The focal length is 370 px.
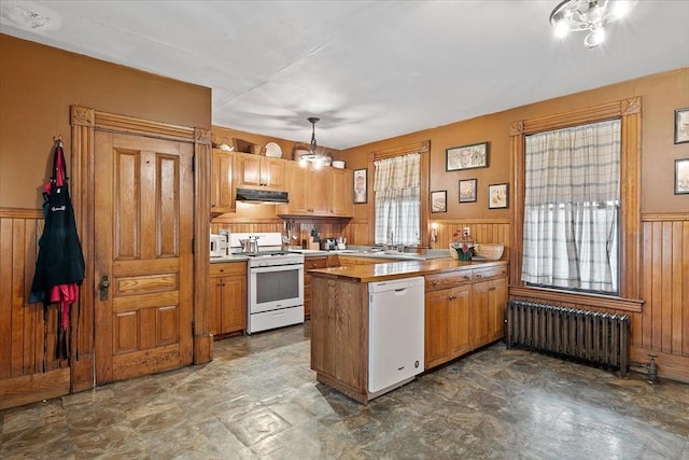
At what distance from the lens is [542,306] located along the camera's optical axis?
12.9 feet

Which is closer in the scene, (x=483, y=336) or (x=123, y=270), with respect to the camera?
(x=123, y=270)

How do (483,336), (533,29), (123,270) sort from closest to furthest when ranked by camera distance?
(533,29)
(123,270)
(483,336)

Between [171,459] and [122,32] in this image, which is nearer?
[171,459]

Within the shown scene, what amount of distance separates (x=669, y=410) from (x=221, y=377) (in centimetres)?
350

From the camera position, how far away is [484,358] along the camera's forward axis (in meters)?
3.78

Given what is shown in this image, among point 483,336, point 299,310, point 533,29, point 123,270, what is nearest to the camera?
point 533,29

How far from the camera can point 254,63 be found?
315cm

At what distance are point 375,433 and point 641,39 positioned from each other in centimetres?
344

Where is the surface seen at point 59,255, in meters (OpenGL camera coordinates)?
(-2.13, -0.19, -2.76)

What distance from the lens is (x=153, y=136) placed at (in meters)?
3.35

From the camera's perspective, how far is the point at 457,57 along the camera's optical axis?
10.1 ft

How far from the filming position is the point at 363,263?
5.30 m

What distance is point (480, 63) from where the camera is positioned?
317 centimetres

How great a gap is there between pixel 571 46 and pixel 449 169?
223 cm

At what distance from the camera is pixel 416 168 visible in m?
5.46

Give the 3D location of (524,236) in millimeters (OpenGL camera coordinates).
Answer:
(2069, -74, -4234)

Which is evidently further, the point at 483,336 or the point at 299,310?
the point at 299,310

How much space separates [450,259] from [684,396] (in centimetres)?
227

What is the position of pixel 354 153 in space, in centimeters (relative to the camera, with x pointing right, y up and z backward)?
(18, 132, -639)

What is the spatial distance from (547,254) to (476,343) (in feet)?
4.14

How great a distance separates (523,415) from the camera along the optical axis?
2619 mm

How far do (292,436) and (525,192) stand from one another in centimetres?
354
